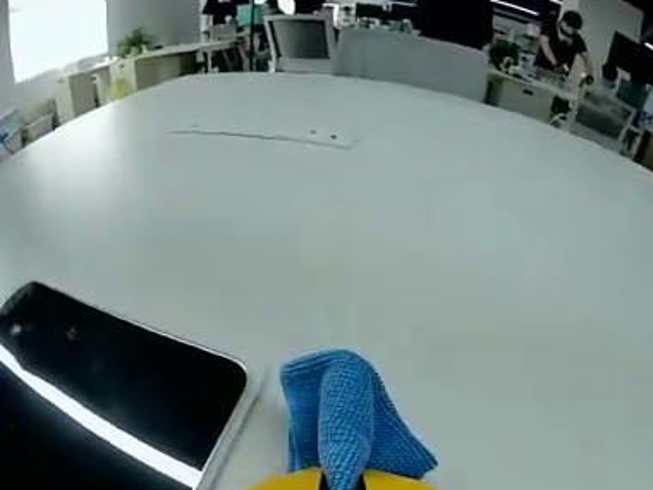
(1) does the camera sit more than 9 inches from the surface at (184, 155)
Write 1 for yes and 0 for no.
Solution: 1
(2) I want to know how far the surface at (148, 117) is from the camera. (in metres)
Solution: 0.638
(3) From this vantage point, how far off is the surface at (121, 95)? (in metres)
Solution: 3.313
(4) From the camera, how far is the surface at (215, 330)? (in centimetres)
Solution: 20.0
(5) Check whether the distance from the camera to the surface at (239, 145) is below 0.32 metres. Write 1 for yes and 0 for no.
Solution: 0
